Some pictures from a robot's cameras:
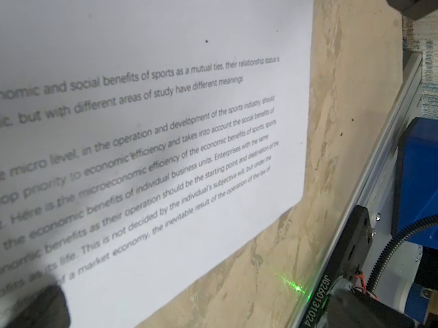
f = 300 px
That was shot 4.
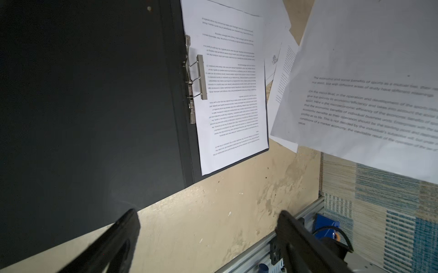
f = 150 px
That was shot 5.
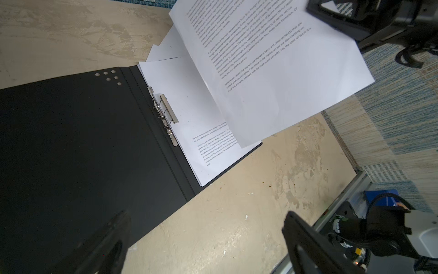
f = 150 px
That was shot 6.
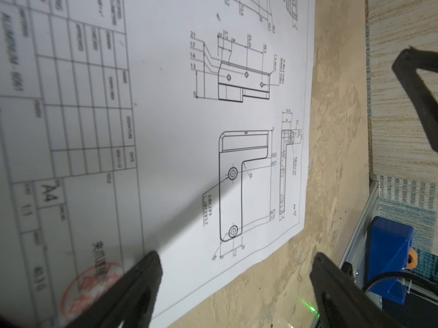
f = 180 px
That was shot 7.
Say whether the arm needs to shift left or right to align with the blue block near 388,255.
right
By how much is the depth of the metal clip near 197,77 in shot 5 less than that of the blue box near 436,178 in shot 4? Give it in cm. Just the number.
7.6
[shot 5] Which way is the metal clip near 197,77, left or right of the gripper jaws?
left
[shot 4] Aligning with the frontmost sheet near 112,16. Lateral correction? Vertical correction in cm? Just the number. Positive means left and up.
(2.5, 7.8)
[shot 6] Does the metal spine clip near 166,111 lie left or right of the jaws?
left
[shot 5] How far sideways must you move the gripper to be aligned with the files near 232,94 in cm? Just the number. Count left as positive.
-4.6
